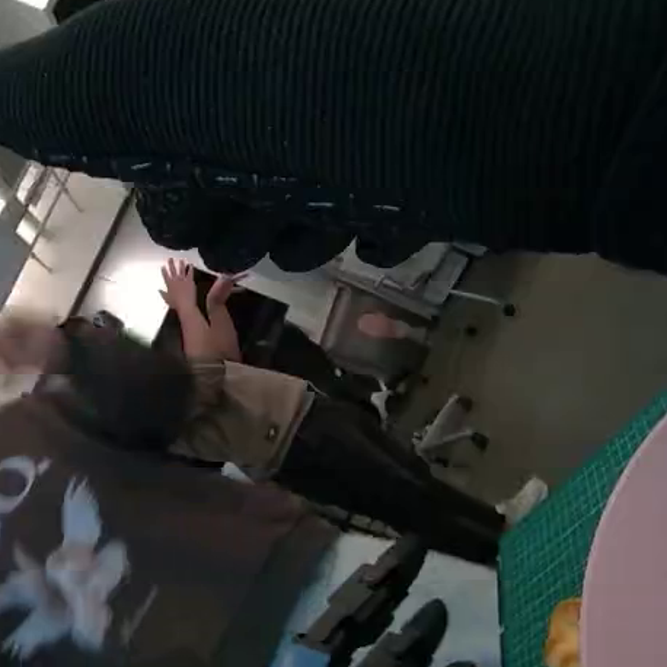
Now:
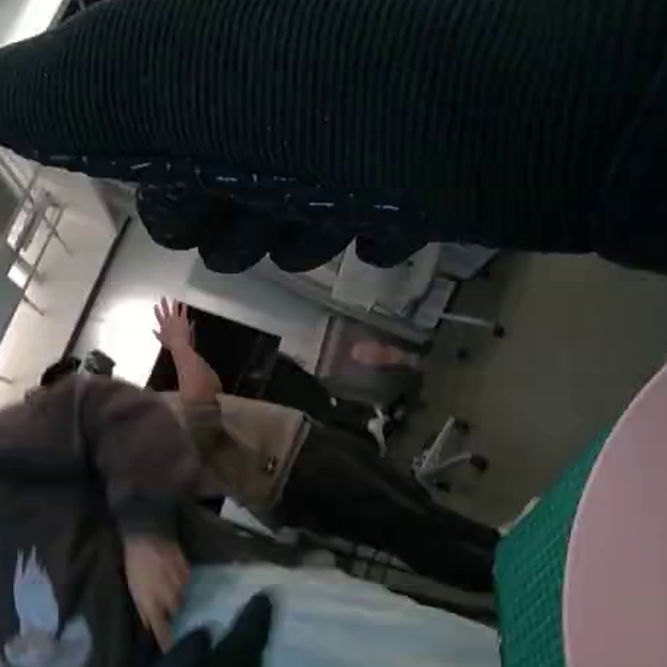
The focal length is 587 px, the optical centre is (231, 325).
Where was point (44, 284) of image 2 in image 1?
[52, 242]
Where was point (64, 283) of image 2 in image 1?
[73, 241]
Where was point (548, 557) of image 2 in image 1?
[558, 544]
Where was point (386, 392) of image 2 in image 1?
[391, 366]
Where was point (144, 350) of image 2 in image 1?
[151, 312]
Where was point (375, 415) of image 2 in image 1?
[378, 389]
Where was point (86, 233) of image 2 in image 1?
[96, 191]
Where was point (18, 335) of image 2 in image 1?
[25, 291]
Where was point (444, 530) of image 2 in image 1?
[442, 505]
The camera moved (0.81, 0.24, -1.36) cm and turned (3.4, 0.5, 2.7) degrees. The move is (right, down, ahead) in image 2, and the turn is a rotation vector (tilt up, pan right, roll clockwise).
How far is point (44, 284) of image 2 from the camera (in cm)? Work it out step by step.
Same point in image 1: (52, 242)
Lens distortion: small
Without the rotation = (52, 242) rotated by (-3.4, -0.5, -2.7) degrees = (45, 286)
Parallax in y = 286 - 284 = 2 px, too small to triangulate
Depth ≈ 463.8 cm
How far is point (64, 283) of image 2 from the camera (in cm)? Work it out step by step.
Same point in image 1: (73, 241)
Lens distortion: small
Without the rotation = (73, 241) rotated by (-3.4, -0.5, -2.7) degrees = (66, 284)
Parallax in x = 66 - 64 = 2 px, too small to triangulate
Depth ≈ 464.2 cm
